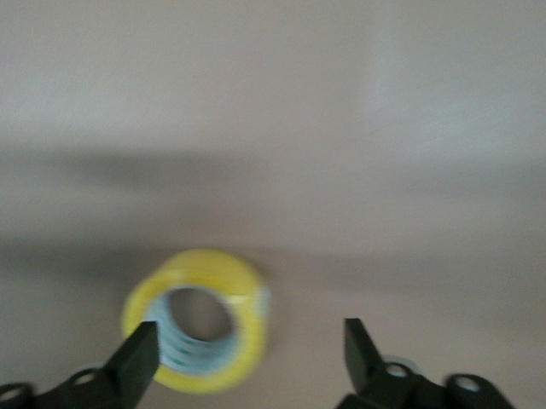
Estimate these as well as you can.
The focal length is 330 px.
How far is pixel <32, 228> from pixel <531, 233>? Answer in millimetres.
439mm
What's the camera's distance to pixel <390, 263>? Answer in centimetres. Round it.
28cm
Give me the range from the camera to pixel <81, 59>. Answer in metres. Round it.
0.27m
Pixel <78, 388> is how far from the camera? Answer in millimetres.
99mm
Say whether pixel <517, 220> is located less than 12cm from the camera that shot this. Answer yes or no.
no
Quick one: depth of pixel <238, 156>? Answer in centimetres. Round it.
28cm
